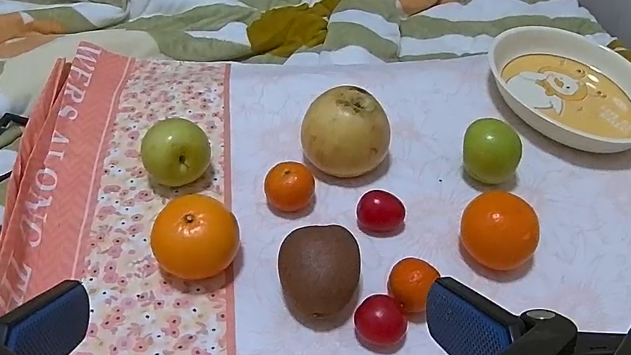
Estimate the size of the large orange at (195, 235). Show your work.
Actual size ≈ 5.6 cm
Edges: (175, 276), (214, 199)
Size in the image = √((214 − 175)² + (276 − 199)²) = 86 px
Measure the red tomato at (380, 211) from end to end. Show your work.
Actual size ≈ 3.5 cm
Edges: (356, 211), (405, 211)
Size in the image = 405 − 356 = 49 px
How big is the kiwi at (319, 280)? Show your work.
Actual size ≈ 5.9 cm
Edges: (319, 226), (319, 320)
Size in the image = 320 − 226 = 94 px
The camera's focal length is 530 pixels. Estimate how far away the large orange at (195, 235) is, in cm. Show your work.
Depth = focal length × actual size ÷ size in the image = 530 × 5.6 ÷ 86 = 34.5 cm
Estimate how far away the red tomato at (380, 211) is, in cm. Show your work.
Depth = focal length × actual size ÷ size in the image = 530 × 3.5 ÷ 49 = 37.9 cm
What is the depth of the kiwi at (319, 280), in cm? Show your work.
Depth = focal length × actual size ÷ size in the image = 530 × 5.9 ÷ 94 = 33.3 cm
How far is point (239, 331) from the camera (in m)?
0.323
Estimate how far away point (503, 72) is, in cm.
50.3
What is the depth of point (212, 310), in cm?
33.5
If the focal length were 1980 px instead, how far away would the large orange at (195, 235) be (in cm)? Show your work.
Depth = focal length × actual size ÷ size in the image = 1980 × 5.6 ÷ 86 = 128.9 cm
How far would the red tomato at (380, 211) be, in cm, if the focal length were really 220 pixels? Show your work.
Depth = focal length × actual size ÷ size in the image = 220 × 3.5 ÷ 49 = 15.7 cm
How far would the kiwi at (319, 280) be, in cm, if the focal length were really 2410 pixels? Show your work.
Depth = focal length × actual size ÷ size in the image = 2410 × 5.9 ÷ 94 = 151.3 cm
